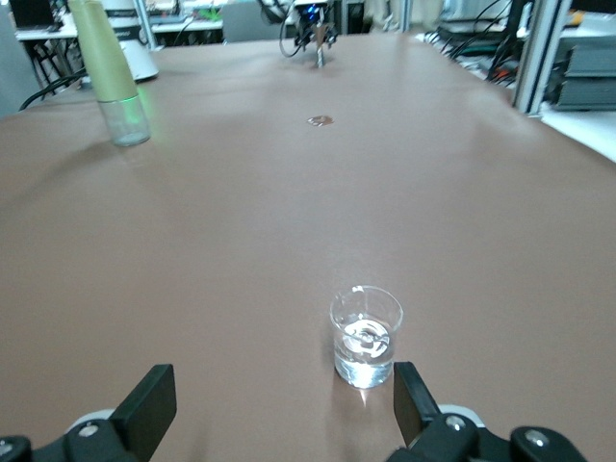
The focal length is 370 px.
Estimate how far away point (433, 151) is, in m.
0.609
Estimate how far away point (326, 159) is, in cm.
60.9
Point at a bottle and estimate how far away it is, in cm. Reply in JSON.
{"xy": [106, 63], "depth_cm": 62.4}
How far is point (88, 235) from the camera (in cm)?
46.2
